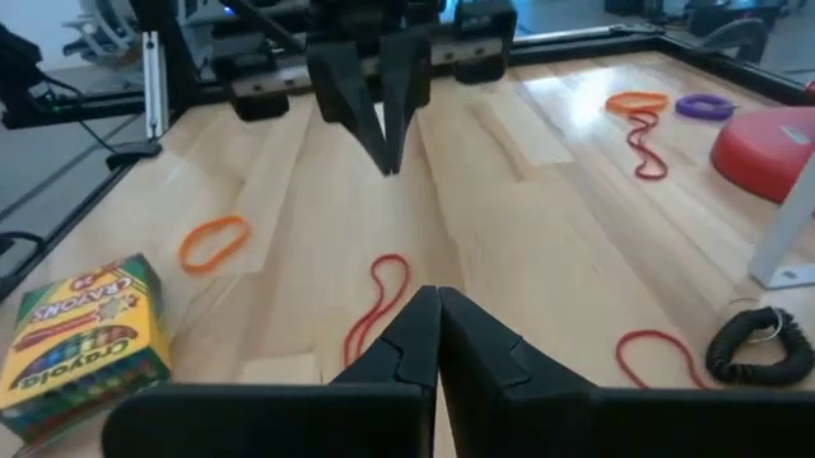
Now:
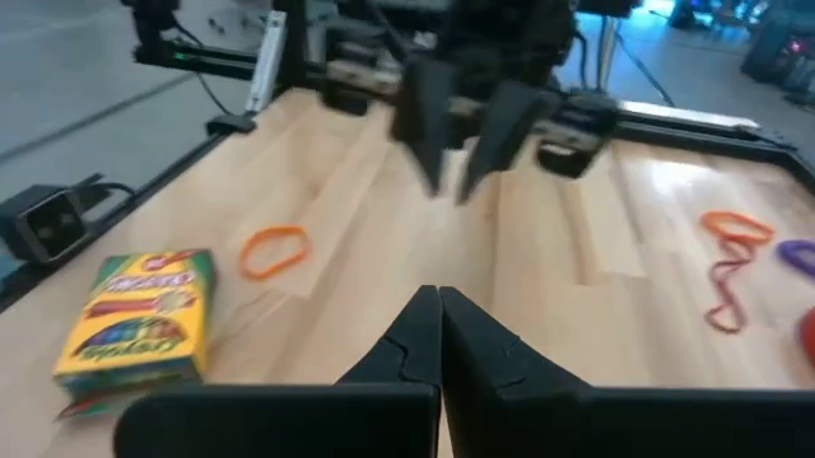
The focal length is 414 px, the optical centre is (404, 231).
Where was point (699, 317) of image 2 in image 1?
[630, 175]
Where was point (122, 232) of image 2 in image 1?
[39, 274]
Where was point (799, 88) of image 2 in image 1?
[656, 12]
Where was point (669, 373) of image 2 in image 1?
[618, 223]
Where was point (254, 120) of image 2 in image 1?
[159, 143]
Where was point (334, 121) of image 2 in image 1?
[241, 122]
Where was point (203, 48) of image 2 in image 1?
[82, 96]
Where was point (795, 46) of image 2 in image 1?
out of view
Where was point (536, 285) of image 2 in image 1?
[479, 194]
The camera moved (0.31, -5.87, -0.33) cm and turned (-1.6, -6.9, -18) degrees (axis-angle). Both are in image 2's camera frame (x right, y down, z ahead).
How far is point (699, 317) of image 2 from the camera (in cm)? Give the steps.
In image 1: (630, 175)
Lens distortion: small
With the camera's turn undone = (630, 175) rotated by (1.6, 6.9, 18) degrees = (708, 245)
Disparity in y = 245 − 317 = -72 px
Pixels from centre = 245 − 231 = 14 px
Depth = (focal length × move down − pixels from centre × move ahead) / disparity = (414 × (-5.87) − 14 × (-0.33)) / (-72) = (-2430.18 − (-4.62)) / (-72) = -2425.56 / (-72) = 33.7 cm
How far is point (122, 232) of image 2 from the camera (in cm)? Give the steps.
In image 1: (39, 274)
Lens distortion: small
With the camera's turn undone = (39, 274) rotated by (1.6, 6.9, 18) degrees = (124, 162)
Disparity in y = 162 − 232 = -70 px
Pixels from centre = 162 − 231 = -69 px
Depth = (focal length × move down − pixels from centre × move ahead) / disparity = (414 × (-5.87) − (-69) × (-0.33)) / (-70) = (-2430.18 − 22.77) / (-70) = -2452.95 / (-70) = 35.0 cm
